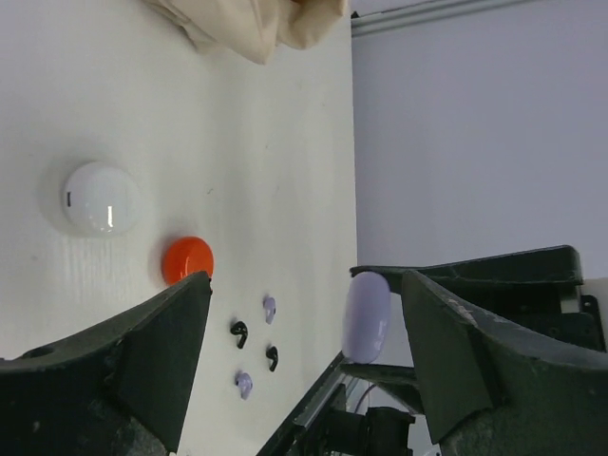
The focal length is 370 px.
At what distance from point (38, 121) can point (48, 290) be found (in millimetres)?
97

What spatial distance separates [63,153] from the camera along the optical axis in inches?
8.69

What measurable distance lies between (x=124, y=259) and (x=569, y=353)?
0.868 ft

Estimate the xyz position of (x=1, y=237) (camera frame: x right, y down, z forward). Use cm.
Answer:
(-16.1, 0.6, 19.1)

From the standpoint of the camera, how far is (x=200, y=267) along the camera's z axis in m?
0.308

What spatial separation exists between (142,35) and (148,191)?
11.7cm

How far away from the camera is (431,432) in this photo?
109 millimetres

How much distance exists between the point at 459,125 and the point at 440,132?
0.130 ft

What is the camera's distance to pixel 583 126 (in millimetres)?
690

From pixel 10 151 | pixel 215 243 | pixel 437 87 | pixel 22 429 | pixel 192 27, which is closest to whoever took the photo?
pixel 22 429

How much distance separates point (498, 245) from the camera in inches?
30.13

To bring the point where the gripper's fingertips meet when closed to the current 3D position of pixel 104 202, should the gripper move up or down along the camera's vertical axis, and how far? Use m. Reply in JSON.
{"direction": "up", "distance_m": 0.034}

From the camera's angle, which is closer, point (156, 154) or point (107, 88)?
point (107, 88)

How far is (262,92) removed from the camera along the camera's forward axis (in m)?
0.441

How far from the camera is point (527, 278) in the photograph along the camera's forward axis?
0.667 feet

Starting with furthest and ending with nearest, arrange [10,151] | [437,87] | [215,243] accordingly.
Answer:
[437,87] > [215,243] > [10,151]

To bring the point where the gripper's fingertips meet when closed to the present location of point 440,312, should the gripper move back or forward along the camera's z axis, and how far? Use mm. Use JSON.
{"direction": "back", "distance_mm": 48}

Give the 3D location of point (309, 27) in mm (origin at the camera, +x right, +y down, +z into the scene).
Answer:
(-1, -192, 353)

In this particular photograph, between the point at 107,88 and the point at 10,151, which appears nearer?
the point at 10,151

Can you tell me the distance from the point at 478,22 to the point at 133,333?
88.3 centimetres

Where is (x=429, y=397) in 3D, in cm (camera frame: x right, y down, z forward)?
(3.6, 5.1, 11.1)

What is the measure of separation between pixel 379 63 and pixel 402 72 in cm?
5.8

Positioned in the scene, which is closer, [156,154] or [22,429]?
[22,429]

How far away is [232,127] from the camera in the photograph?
1.259ft

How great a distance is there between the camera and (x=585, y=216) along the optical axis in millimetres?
699

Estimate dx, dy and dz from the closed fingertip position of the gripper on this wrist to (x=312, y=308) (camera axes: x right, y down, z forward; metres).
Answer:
(0.006, 0.108, 0.434)

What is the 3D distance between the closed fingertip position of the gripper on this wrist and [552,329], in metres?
0.149
